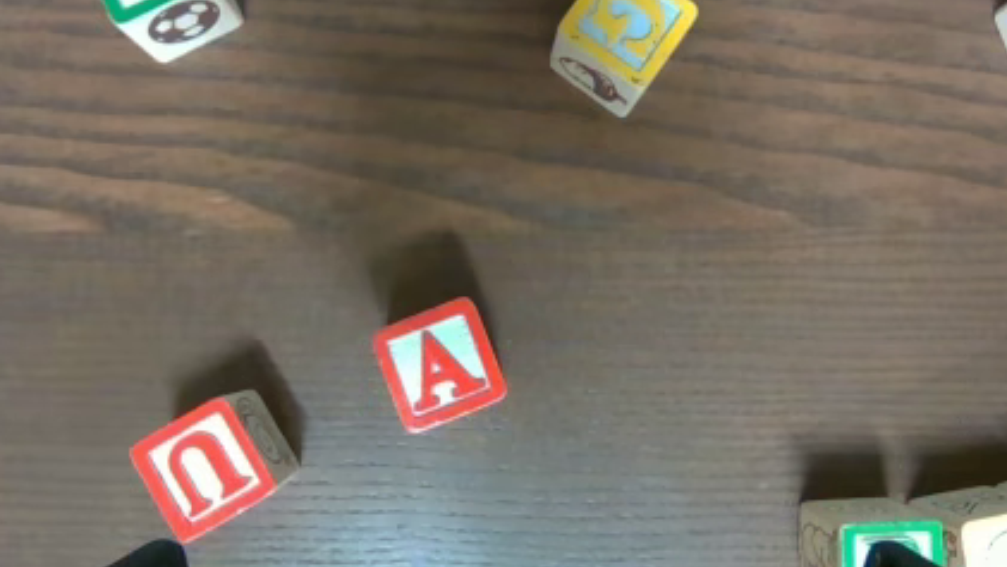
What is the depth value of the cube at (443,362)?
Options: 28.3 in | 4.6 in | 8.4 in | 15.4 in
8.4 in

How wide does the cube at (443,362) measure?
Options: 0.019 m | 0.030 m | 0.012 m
0.030 m

